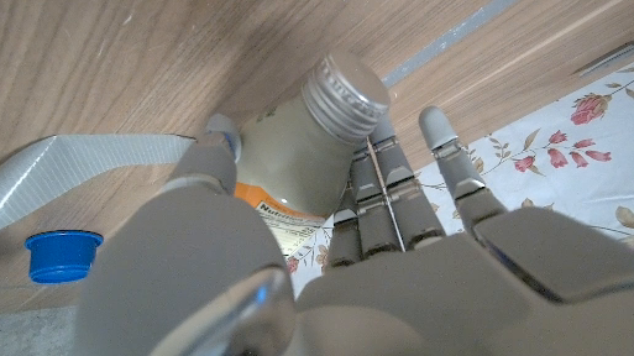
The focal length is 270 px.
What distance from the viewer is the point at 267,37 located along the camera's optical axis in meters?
0.201

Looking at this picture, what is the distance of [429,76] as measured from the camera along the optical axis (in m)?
0.285

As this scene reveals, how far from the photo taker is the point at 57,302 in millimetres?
645

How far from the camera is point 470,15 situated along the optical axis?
231 millimetres

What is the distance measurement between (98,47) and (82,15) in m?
0.020

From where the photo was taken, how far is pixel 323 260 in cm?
60.3

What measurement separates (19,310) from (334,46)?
2.894 ft

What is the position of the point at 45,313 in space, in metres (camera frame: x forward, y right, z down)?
(0.670, -0.662, 0.303)

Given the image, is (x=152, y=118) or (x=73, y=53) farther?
(x=152, y=118)

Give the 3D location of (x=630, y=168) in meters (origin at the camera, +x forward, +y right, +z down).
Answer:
(0.348, 0.401, -0.011)

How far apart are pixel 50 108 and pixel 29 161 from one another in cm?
6.2

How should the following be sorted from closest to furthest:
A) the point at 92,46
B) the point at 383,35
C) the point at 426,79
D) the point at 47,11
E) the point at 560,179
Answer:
1. the point at 47,11
2. the point at 92,46
3. the point at 383,35
4. the point at 426,79
5. the point at 560,179

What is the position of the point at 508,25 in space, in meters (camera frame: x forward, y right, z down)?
(0.252, 0.175, -0.128)

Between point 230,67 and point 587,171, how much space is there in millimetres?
468

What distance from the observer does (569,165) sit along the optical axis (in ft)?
1.257

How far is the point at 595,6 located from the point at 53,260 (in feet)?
2.151

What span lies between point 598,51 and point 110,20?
1.609 ft

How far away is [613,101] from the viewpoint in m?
0.373

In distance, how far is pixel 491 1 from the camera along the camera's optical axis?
225 millimetres

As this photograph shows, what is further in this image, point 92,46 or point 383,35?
point 383,35

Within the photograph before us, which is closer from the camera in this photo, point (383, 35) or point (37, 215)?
point (383, 35)

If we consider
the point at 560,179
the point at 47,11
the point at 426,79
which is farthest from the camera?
the point at 560,179

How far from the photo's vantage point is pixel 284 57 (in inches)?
8.64
